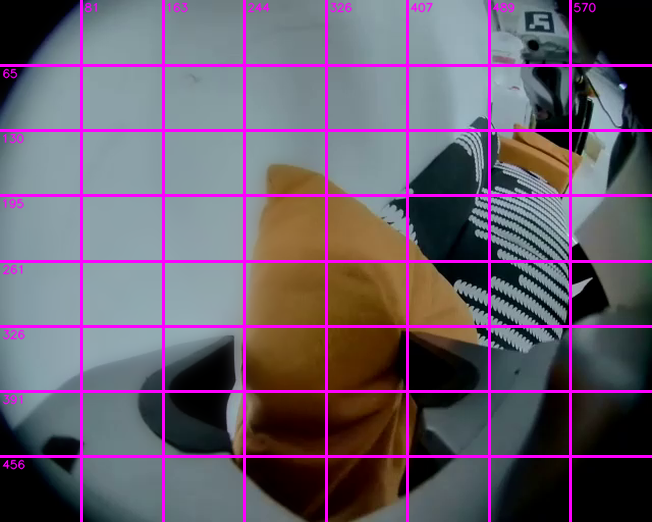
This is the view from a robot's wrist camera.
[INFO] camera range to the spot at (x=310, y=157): 15.2 cm
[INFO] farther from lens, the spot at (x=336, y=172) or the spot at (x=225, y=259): the spot at (x=336, y=172)
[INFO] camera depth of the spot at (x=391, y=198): 25.4 cm
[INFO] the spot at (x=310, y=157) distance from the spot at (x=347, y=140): 5.9 cm
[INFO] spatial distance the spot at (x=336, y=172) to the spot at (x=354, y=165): 2.9 cm
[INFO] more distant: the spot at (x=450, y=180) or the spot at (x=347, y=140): the spot at (x=450, y=180)
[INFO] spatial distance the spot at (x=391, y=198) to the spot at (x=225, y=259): 27.3 cm
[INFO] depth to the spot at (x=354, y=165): 18.1 cm
